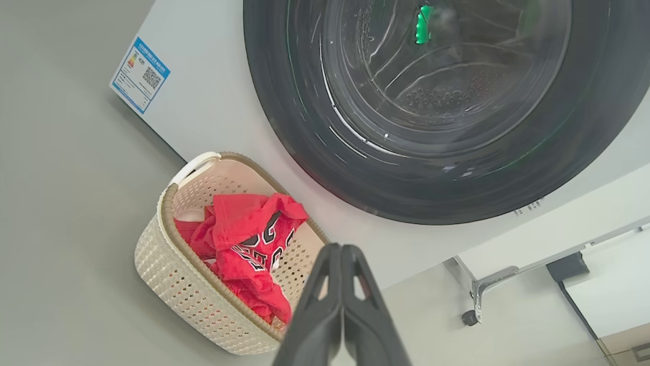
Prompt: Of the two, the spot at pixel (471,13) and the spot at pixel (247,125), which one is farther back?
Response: The spot at pixel (247,125)

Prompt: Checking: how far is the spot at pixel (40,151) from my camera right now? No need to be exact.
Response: About 450 mm

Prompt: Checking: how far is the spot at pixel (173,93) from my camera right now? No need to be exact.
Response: About 536 mm

